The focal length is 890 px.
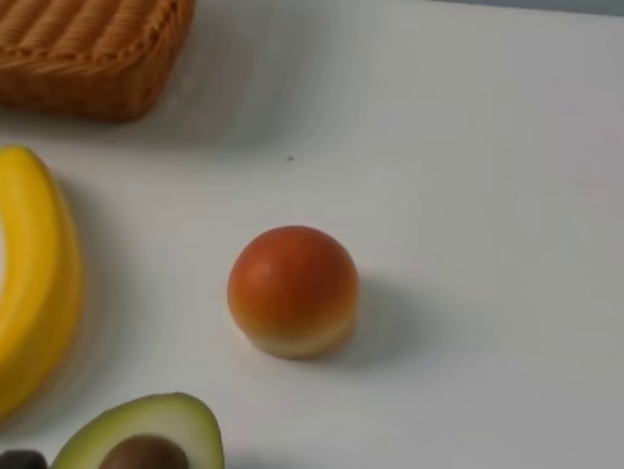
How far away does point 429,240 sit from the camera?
49.4 cm

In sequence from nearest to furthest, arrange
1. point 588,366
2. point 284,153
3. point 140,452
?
point 140,452, point 588,366, point 284,153

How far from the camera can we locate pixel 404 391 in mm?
430

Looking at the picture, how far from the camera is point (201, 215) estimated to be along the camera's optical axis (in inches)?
20.00

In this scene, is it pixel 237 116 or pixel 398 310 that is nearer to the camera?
pixel 398 310

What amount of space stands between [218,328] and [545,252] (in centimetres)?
18.3

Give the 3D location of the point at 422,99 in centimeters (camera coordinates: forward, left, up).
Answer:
(57.5, -7.1, 8.7)

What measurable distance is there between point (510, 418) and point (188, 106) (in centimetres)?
28.3

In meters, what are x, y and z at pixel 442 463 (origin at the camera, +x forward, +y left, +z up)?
(0.405, -0.060, -0.105)

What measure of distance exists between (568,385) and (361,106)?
0.750 feet

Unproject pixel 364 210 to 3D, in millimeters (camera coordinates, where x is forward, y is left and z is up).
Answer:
(509, -30, 13)

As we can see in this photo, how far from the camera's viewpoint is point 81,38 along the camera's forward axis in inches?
24.06

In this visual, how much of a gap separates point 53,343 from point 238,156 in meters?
0.163

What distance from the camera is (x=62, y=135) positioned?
55.3 cm

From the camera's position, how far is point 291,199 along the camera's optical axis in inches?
20.31

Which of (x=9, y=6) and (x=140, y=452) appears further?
(x=9, y=6)

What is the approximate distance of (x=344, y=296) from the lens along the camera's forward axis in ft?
1.388

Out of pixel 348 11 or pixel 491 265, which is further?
pixel 348 11

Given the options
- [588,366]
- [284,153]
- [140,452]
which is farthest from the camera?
[284,153]

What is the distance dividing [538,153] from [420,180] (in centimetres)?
7.7

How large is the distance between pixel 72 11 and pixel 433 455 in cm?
40.4

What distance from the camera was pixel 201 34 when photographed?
0.623 meters

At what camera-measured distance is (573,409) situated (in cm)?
42.2
